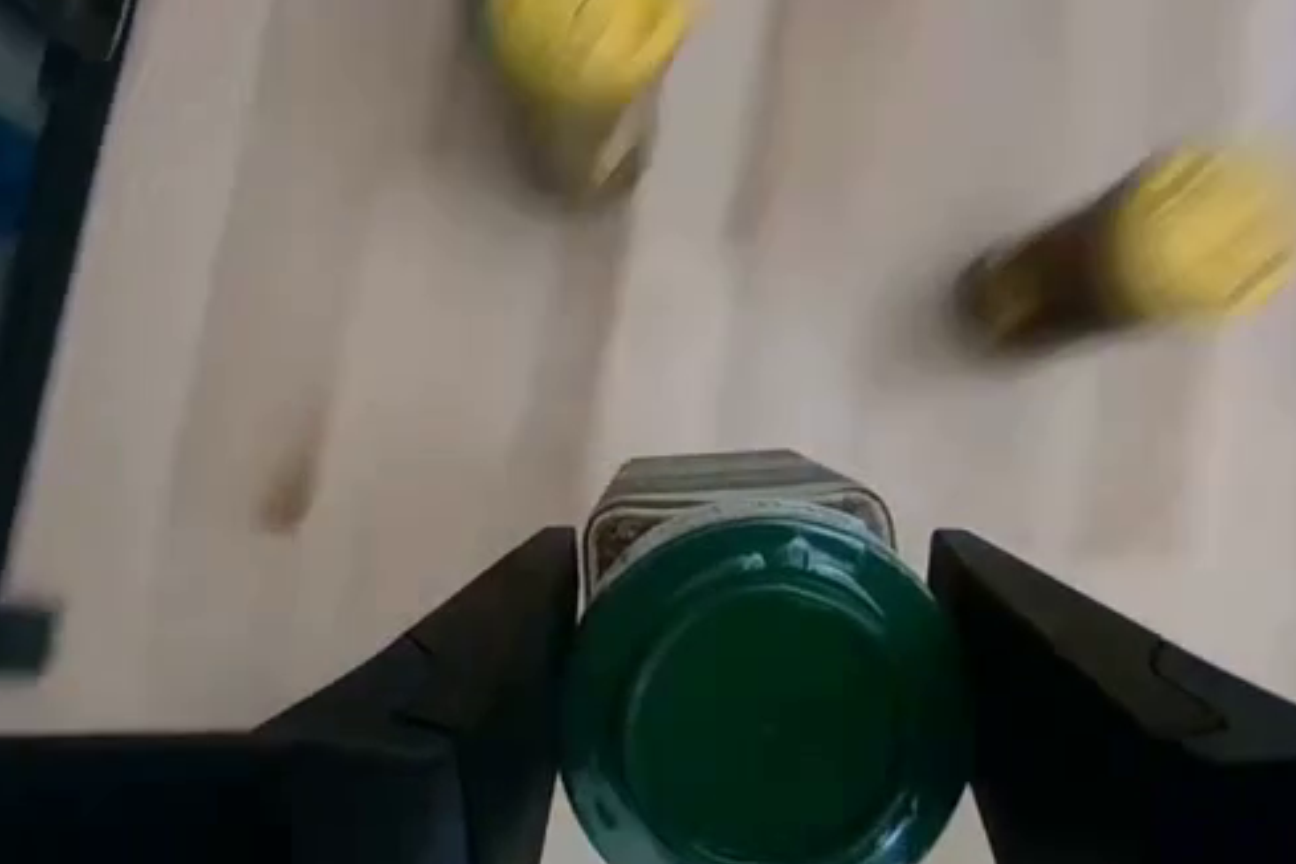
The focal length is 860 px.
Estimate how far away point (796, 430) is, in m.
0.32
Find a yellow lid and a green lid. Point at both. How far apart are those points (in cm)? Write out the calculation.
Yellow lid: pixel (1207, 221), depth ≈ 22.9 cm
Green lid: pixel (764, 732), depth ≈ 8.8 cm
Difference across the image ≈ 15.8 cm
Depth difference = 22.9 - 8.8 = 14.1 cm
Straight-line distance = √(difference across the image² + depth difference²) = √(15.8² + 14.1²) = 21.2 cm
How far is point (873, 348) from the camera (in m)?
0.33
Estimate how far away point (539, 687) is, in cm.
8.1
